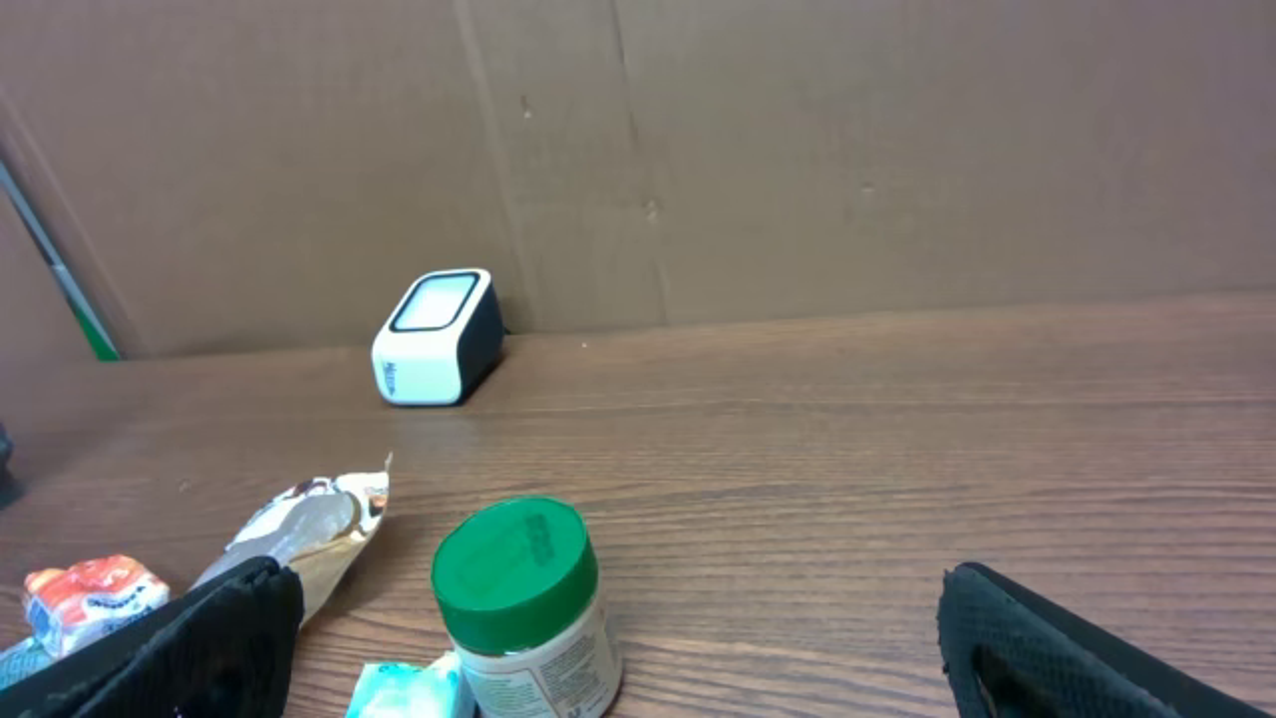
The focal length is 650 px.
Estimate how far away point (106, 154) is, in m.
0.744
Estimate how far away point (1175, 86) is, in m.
0.468
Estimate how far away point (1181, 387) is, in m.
0.416
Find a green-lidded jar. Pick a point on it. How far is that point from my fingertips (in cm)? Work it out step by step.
Where the fingertips would meet: pixel (631, 593), depth: about 9.5 cm
Green-lidded jar: pixel (515, 561), depth: about 25.8 cm
Forward = object depth - fingertip depth = 25.8 - 9.5 = 16.3 cm
Right of the fingertips: about -4.7 cm
Down from the fingertips: about 4.7 cm
Straight-line distance = sqrt(forward^2 + right^2 + down^2) = sqrt(16.3^2 + (-4.7)^2 + 4.7^2) = 17.6 cm
